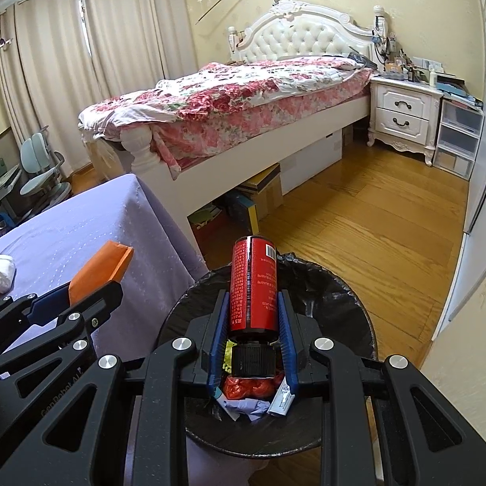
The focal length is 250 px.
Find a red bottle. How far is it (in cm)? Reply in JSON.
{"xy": [254, 285], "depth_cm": 11.1}
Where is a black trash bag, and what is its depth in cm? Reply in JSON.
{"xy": [320, 295], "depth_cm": 32.4}
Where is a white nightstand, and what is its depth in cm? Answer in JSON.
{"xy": [404, 109], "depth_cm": 127.1}
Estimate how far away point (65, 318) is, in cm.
9.5
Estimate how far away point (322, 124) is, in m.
1.203
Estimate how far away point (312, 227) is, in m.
1.090
